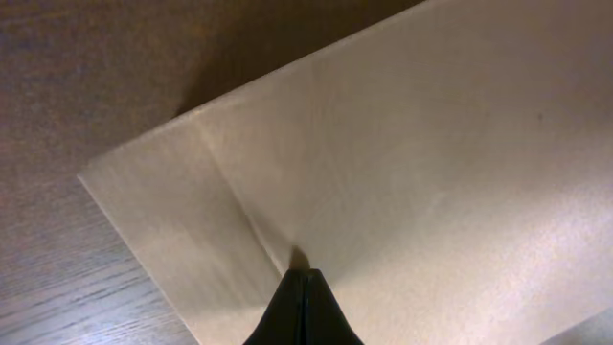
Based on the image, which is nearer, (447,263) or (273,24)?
(273,24)

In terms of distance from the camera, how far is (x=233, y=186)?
0.544 feet

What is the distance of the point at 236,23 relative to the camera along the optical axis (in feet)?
0.545

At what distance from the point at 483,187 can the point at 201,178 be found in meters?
0.176

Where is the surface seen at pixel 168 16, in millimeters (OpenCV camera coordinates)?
(-73, -82, 160)

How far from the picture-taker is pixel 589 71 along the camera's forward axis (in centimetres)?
20.4

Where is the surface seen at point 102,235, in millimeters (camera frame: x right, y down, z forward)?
(-121, 36, 182)

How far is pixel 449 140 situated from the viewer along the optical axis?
0.191 metres

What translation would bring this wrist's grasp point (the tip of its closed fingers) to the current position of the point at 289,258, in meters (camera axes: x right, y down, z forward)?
(-0.010, 0.015, 0.084)

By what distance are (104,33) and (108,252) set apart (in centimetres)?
12.4

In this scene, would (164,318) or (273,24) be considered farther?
(164,318)

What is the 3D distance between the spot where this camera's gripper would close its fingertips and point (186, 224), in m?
0.093

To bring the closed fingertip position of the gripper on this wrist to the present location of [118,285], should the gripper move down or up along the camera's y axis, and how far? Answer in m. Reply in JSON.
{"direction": "down", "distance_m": 0.036}

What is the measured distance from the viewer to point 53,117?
0.163 meters

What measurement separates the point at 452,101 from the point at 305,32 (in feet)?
0.317

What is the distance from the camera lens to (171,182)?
0.158m

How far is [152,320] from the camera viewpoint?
7.90 inches

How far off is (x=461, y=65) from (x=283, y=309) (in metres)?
0.179

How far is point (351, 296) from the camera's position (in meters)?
0.193

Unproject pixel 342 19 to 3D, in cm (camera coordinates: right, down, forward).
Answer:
(1.9, -8.6, 17.4)

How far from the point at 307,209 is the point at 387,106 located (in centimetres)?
7.4

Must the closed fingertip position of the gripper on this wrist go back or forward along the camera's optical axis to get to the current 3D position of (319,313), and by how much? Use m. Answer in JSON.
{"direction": "back", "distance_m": 0.029}

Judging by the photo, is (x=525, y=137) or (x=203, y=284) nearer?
(x=203, y=284)

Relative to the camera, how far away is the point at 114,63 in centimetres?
16.2

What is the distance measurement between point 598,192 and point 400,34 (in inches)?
7.78
